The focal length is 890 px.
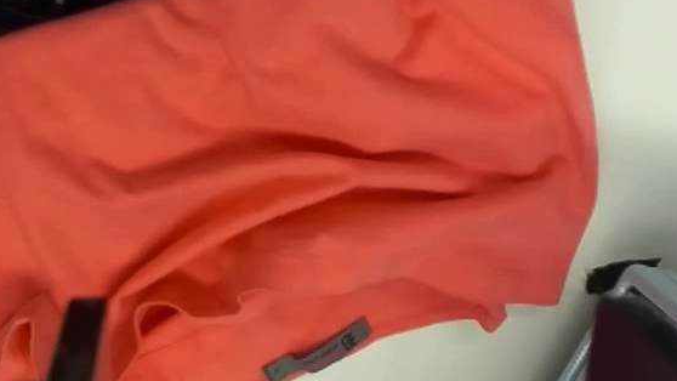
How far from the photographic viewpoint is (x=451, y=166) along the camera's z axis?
47.4 centimetres

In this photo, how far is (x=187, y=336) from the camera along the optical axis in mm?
480

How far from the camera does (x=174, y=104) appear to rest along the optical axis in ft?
1.35

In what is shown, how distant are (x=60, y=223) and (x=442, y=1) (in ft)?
0.68

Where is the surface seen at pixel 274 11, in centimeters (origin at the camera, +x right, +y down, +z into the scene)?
(-2.9, -8.0, 40.4)

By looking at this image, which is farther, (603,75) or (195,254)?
(603,75)

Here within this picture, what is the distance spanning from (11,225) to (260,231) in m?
0.13

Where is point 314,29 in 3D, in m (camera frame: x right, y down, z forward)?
(-0.012, -0.073, 0.411)

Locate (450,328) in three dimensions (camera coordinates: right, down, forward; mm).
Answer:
(66, 83, 556)

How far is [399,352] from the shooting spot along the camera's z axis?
0.55 meters

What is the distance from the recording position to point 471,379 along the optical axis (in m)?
0.58

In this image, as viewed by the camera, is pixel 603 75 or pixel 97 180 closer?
pixel 97 180

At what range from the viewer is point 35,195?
0.40 m

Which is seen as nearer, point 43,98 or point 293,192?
point 43,98

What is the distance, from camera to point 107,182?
40.9 cm

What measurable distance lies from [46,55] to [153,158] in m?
0.07

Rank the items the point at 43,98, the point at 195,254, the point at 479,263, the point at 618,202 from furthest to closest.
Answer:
the point at 618,202, the point at 479,263, the point at 195,254, the point at 43,98

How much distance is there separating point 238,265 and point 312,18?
0.13 m

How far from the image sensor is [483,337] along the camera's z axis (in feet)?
1.86

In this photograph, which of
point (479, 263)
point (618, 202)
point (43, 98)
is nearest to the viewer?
point (43, 98)

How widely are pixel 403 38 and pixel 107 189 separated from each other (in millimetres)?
156

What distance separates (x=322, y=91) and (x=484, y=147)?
0.311ft

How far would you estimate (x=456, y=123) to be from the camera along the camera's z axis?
17.97 inches
